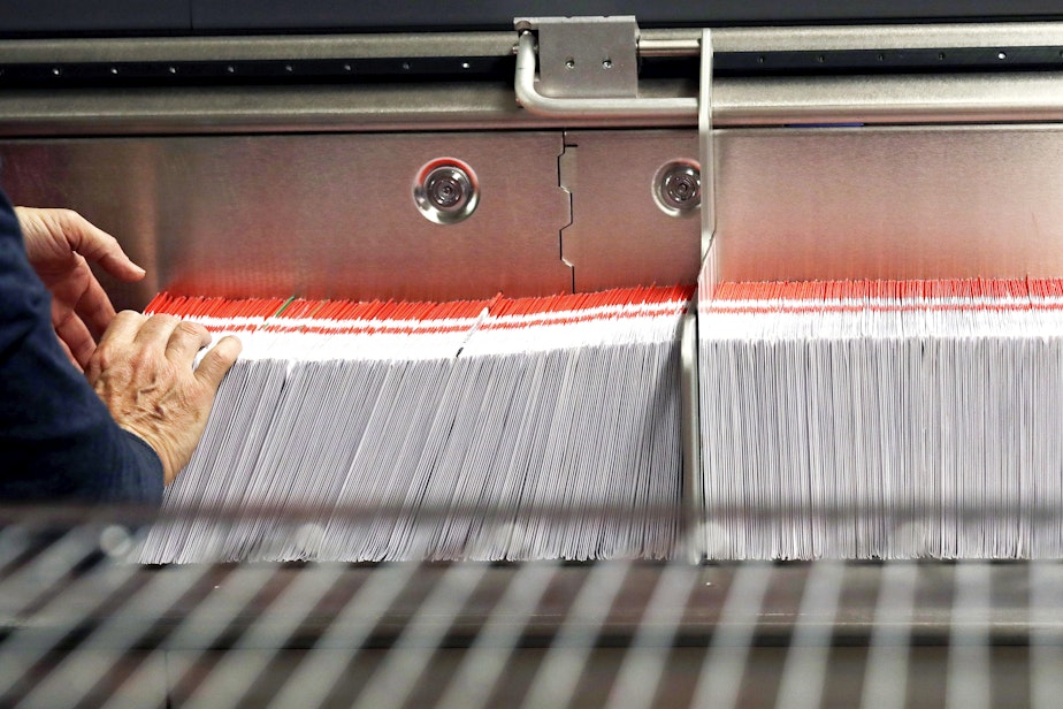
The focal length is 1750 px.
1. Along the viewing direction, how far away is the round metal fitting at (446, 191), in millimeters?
1109 mm
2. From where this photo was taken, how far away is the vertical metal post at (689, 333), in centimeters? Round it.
97 cm
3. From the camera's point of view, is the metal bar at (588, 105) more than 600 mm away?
yes
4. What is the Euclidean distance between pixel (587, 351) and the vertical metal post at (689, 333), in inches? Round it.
3 in
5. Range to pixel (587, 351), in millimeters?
1006 mm
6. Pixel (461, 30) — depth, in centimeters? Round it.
110 cm
